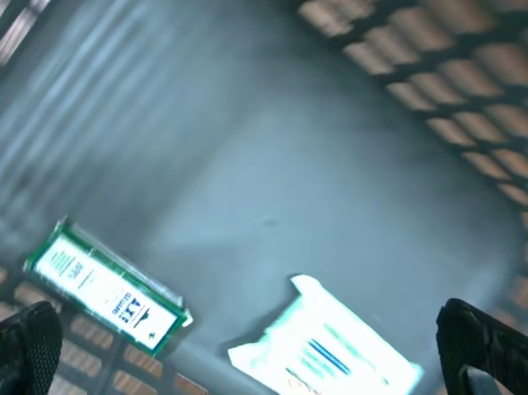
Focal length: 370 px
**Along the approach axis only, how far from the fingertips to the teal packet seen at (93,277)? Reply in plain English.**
The gripper's remaining advance to be level with the teal packet seen at (93,277) is 9.6 centimetres.

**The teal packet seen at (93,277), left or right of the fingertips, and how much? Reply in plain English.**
To line the gripper up with the teal packet seen at (93,277), it needs to move 9.0 centimetres to the left.

